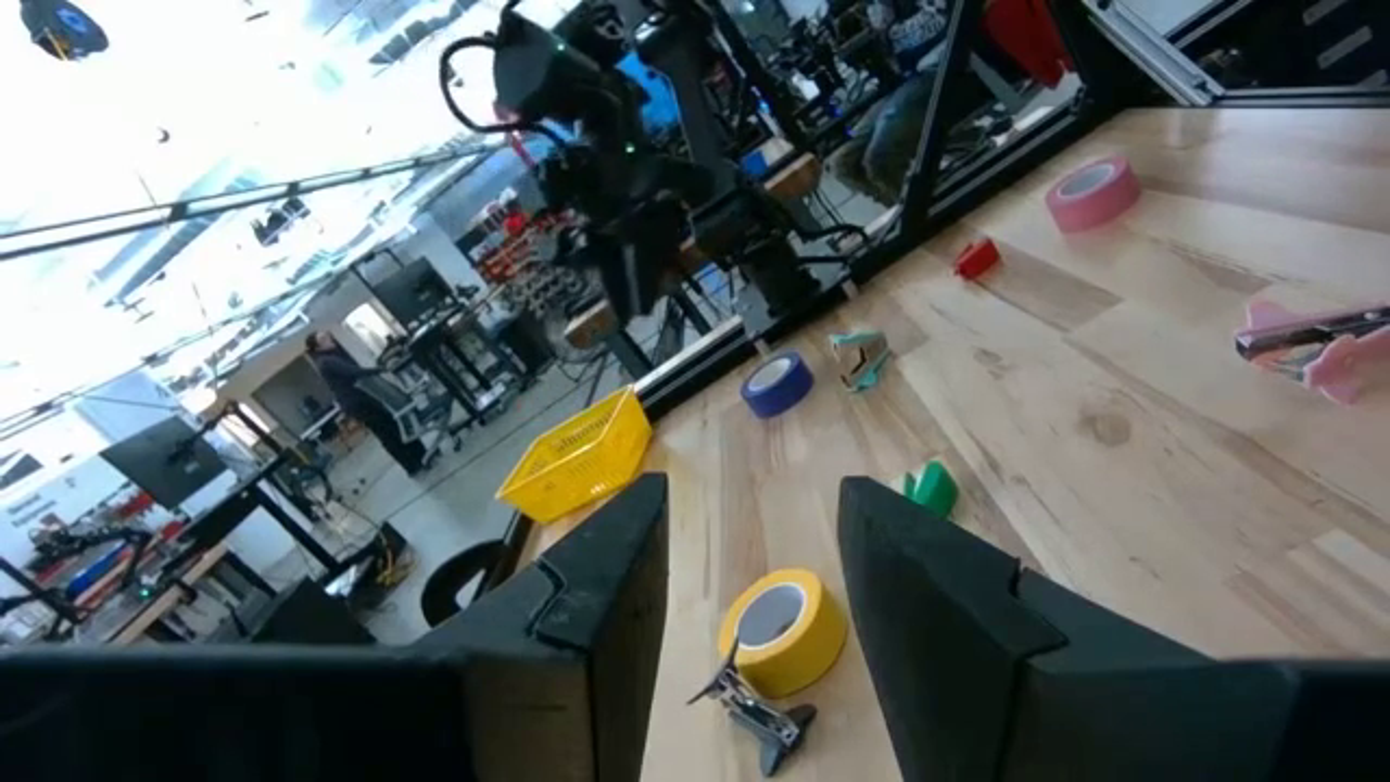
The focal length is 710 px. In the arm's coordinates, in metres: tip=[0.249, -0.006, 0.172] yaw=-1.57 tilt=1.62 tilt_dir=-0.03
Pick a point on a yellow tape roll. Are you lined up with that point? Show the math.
Yellow tape roll: pixel (785, 617)
Where the gripper would land if lowered vertically: below the picture
Error right in the picture ~ -0.064 m
Error up in the picture ~ 0.204 m
Picture right, in the arm's axes = (cos(yaw), sin(yaw)) = (cos(-1.57), sin(-1.57)) = (0.001, -1.000)
Picture up, in the arm's axes = (-sin(yaw), cos(yaw)) = (1.000, 0.001)
Move = error right * picture right + error up * picture up = -0.064 * (0.001, -1.000) + 0.204 * (1.000, 0.001) = (0.204, 0.064) m
New position = tip + move = (0.249, -0.006) + (0.204, 0.064) = (0.453, 0.058) m
Distance to move = sqrt(0.204**2 + 0.064**2) = 0.214 m
Lined up (within 0.02 m)? 0.214 >= 0.02, so no
